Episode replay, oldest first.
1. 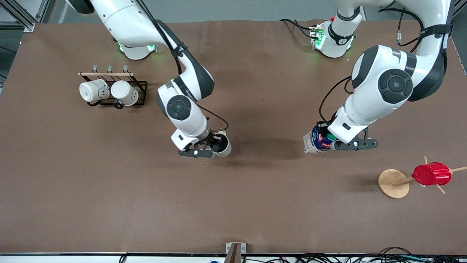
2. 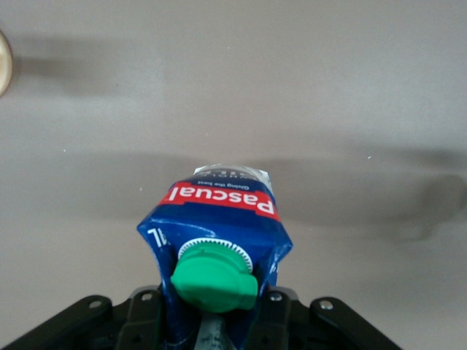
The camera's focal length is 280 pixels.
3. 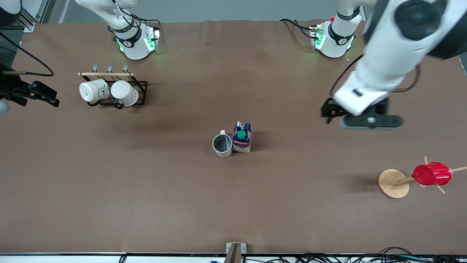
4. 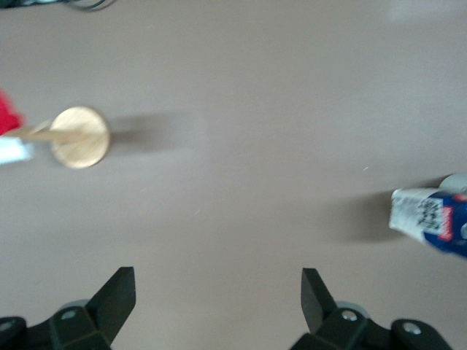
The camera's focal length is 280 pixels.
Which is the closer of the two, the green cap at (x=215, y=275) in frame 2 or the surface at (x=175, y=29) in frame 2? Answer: The green cap at (x=215, y=275) in frame 2.
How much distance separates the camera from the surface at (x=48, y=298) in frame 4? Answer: 0.640 m.
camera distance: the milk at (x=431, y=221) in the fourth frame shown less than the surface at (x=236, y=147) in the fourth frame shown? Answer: Yes.
